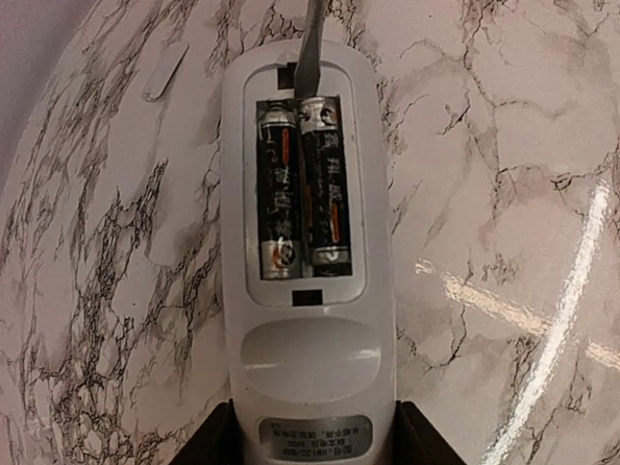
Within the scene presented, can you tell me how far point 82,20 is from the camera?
36.8cm

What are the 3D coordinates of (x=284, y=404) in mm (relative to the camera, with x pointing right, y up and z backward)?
(-6, -40, -76)

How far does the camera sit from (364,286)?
80mm

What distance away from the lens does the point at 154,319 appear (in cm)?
22.9

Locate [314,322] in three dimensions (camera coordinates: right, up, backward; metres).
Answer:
(0.001, -0.020, -0.078)

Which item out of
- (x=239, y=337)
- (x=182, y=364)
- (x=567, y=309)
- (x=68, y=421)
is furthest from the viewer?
(x=68, y=421)

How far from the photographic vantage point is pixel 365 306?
7.9cm

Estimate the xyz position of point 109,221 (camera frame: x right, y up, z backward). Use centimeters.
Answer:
(-16.6, 1.0, -26.1)

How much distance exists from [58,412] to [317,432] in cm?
33.9

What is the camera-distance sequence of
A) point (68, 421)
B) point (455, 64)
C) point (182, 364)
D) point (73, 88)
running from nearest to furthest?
point (455, 64), point (182, 364), point (68, 421), point (73, 88)

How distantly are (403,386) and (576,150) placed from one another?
16.3 centimetres

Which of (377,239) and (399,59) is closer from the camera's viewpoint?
(377,239)

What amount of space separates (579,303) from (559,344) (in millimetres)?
24

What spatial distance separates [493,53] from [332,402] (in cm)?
21.4

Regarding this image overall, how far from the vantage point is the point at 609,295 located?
0.456 ft

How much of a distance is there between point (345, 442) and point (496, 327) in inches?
4.78

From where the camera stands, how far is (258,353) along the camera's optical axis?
3.10 inches

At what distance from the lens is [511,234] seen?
0.537 feet

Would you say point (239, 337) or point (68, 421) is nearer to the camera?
point (239, 337)

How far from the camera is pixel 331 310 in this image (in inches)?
3.10

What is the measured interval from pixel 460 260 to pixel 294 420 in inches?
5.10

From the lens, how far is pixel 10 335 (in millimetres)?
306
